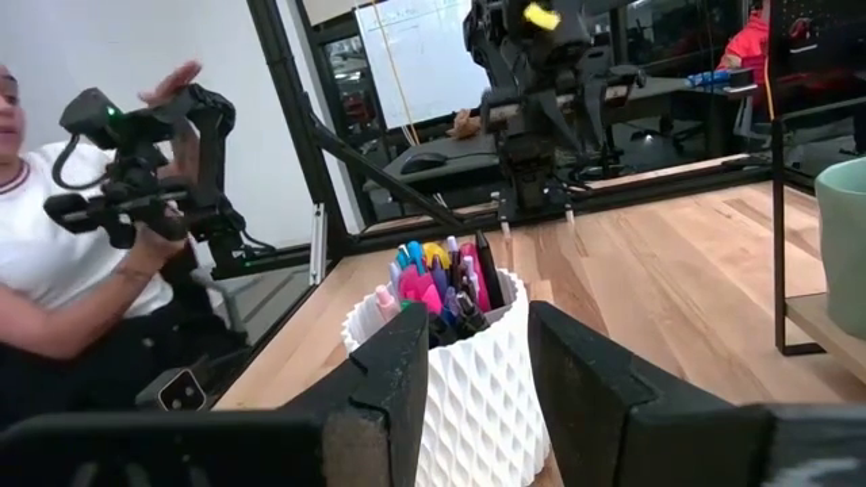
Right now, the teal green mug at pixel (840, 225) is 267 mm from the gripper tips.
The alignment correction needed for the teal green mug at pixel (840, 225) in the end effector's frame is 222 mm right and 23 mm down.
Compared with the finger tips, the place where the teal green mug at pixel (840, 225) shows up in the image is higher.
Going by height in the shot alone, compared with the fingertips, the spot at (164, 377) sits lower.
